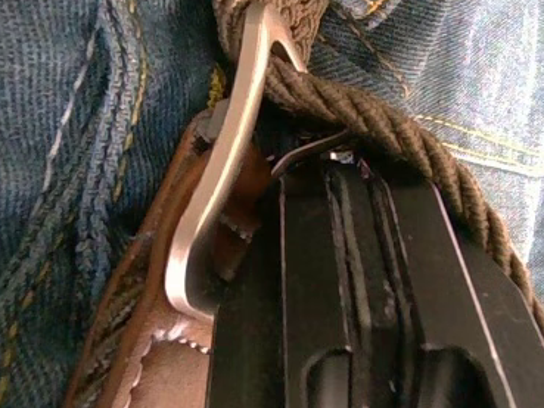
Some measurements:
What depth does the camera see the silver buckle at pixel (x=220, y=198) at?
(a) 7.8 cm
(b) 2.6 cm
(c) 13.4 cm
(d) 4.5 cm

a

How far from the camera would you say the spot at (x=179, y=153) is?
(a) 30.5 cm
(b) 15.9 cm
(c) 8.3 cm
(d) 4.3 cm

c

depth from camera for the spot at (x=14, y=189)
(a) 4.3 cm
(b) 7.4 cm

b

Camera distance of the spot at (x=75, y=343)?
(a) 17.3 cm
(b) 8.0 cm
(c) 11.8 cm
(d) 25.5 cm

b

